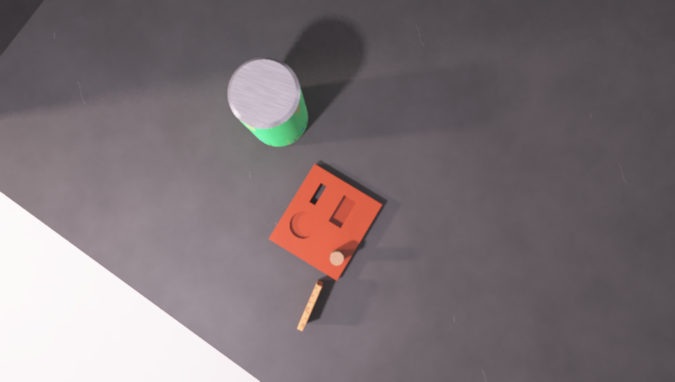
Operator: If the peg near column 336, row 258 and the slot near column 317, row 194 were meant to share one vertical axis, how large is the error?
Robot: roughly 0.080 m
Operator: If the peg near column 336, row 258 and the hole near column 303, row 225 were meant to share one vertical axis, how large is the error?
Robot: roughly 0.056 m
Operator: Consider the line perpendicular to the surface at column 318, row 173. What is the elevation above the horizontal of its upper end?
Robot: roughly 90°
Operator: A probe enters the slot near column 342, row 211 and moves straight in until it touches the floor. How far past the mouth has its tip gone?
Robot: roughly 0.010 m
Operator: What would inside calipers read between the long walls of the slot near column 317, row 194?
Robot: roughly 0.009 m
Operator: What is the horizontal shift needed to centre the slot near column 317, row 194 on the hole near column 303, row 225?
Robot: roughly 0.043 m
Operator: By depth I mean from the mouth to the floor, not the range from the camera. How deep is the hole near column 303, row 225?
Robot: roughly 0.005 m
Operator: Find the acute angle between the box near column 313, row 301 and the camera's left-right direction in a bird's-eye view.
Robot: roughly 66°
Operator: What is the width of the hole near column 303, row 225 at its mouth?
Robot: roughly 0.033 m
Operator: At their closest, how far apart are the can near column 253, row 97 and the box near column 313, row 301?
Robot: roughly 0.174 m
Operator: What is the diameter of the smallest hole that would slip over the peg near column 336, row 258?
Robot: roughly 0.016 m
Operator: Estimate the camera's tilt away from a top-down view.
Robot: roughly 4°
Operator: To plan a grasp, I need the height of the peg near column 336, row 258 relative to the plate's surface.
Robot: roughly 0.029 m
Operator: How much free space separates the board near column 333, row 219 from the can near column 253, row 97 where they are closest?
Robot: roughly 0.038 m
